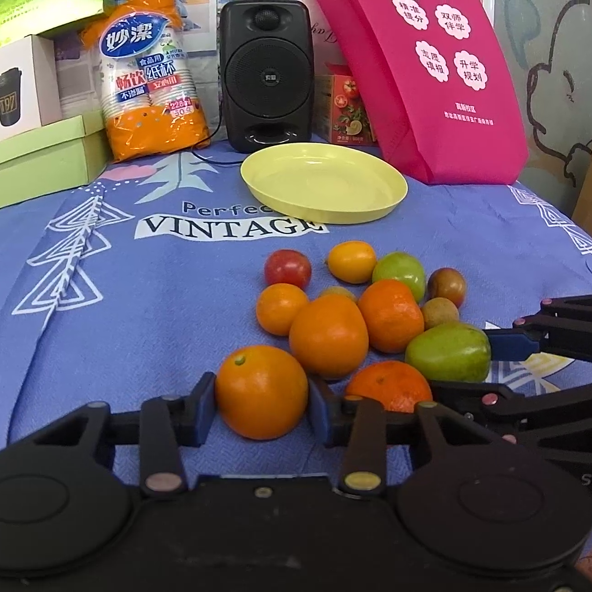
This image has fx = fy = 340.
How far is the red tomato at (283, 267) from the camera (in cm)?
24.6
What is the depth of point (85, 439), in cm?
7.2
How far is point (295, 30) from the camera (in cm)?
38.4
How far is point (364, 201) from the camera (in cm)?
39.0
